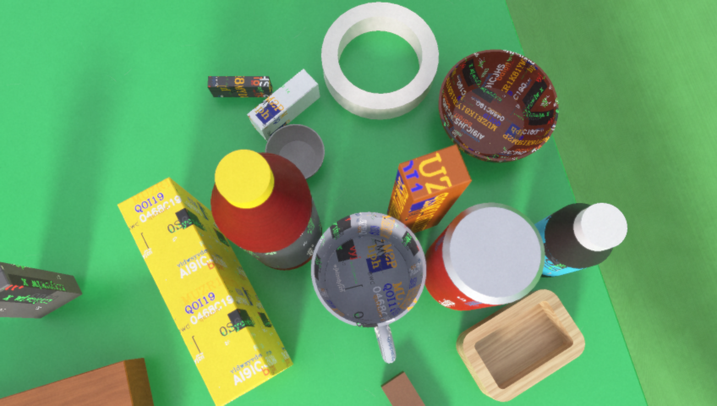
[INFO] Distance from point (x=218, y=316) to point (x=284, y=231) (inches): 3 inches
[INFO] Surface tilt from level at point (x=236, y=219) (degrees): 62 degrees
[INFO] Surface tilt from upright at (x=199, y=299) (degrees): 90 degrees
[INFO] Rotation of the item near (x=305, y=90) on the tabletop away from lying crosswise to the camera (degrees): 42 degrees
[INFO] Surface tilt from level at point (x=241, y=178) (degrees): 0 degrees
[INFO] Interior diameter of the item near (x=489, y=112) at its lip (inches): 4 inches
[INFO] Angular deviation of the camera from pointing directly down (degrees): 13 degrees
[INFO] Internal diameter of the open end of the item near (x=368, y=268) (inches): 3 inches
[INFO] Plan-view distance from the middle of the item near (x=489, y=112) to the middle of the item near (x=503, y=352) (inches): 8 inches
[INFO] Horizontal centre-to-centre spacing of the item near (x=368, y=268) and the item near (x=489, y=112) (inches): 7 inches
